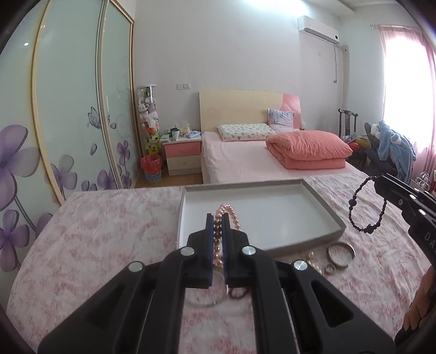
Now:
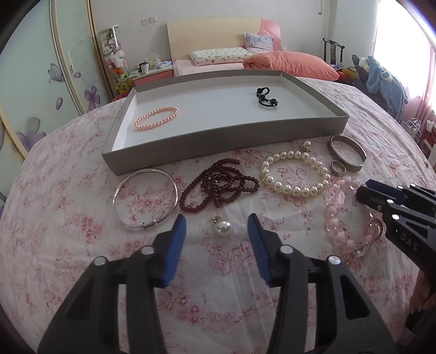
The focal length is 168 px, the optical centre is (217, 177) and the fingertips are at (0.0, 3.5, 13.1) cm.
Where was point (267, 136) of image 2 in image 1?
[285, 252]
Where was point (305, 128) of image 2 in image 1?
[311, 244]
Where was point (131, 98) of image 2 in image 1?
[183, 198]
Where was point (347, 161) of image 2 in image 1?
[337, 263]
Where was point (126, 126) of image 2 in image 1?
[183, 228]
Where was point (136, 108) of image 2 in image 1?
[185, 206]
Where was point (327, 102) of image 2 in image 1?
[334, 215]
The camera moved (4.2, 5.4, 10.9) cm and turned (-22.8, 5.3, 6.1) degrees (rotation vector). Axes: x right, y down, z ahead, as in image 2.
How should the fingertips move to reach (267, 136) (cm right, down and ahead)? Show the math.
Same point in image 1: (285, 252)
Lens distortion: too large to triangulate
Estimated depth: about 17.7 cm
Right of the camera: about 5.5 cm
Down from the camera: about -4.6 cm
Offset = (right, down, depth) - fingertips = (5.5, -4.6, 17.7) - (0.0, 3.5, 13.1) = (5.5, -8.1, 4.6) cm
Between the fingers? no
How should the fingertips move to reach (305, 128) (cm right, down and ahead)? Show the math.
Same point in image 1: (311, 244)
Lens distortion: too large to triangulate
Estimated depth: about 17.8 cm
Right of the camera: about 10.7 cm
Down from the camera: about -5.9 cm
Offset = (right, down, depth) - fingertips = (10.7, -5.9, 17.8) - (0.0, 3.5, 13.1) = (10.7, -9.4, 4.7) cm
Between the fingers? no
